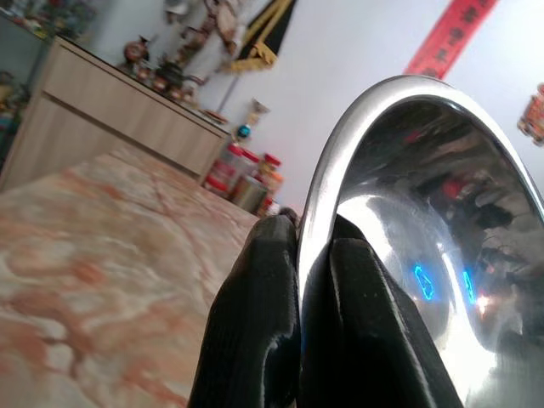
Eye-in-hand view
**Question:** depth from camera for the bowl at (409, 221)
Give it in inches.
**Answer:** 6.5 inches.

**Question:** depth from camera for the spot at pixel (41, 354)
Give it in inches.
**Answer:** 11.9 inches.

**Question:** depth from camera for the spot at pixel (482, 240)
Give it in inches.
**Answer:** 6.8 inches.

**Question:** depth from camera for the spot at pixel (144, 388)
Give it in inches.
**Answer:** 13.0 inches.

**Question:** depth from camera for the spot at pixel (144, 367)
Give it in inches.
**Answer:** 13.9 inches.

**Question:** depth from camera for the spot at pixel (31, 106)
Give it in inches.
**Answer:** 42.4 inches.

